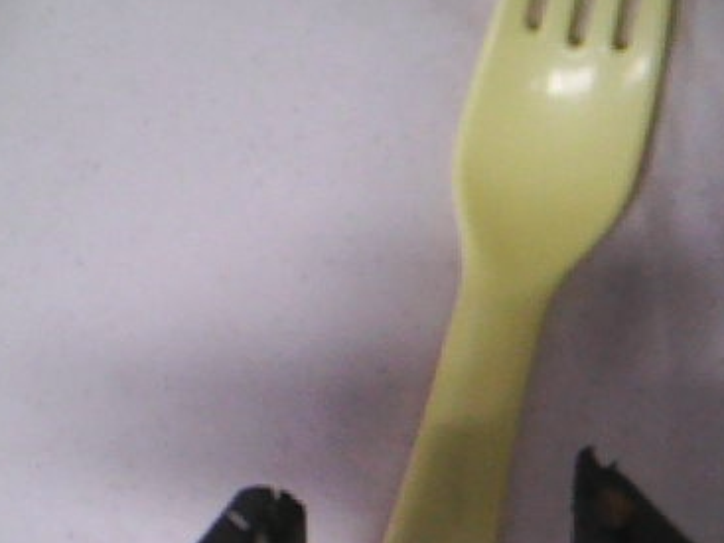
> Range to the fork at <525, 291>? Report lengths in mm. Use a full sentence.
In camera coordinates, the fork at <525, 291> has a depth of 136 millimetres.
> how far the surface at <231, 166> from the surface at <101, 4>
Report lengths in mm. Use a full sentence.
The real-world distance between the surface at <231, 166> and the surface at <101, 4> is approximately 31 millimetres.
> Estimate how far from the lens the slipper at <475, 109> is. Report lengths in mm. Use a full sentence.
No slipper in view, so I can't say.
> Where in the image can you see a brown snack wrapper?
I don't see a brown snack wrapper.
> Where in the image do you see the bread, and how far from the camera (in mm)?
I don't see the bread anywhere in the frame.
